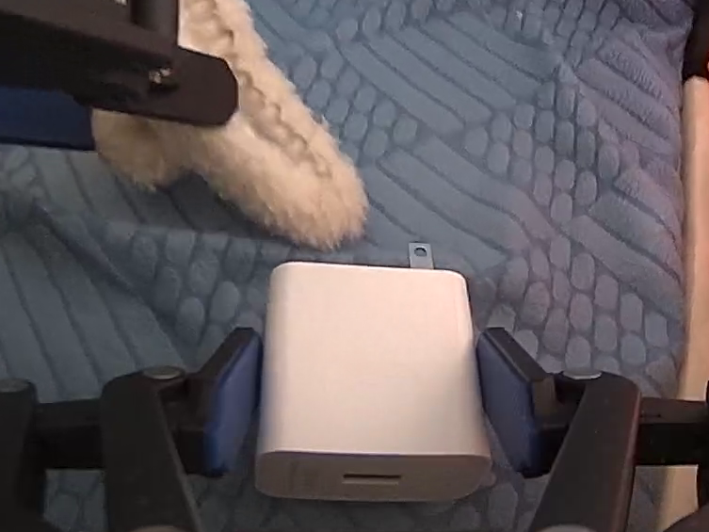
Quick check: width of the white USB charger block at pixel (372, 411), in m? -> 0.039
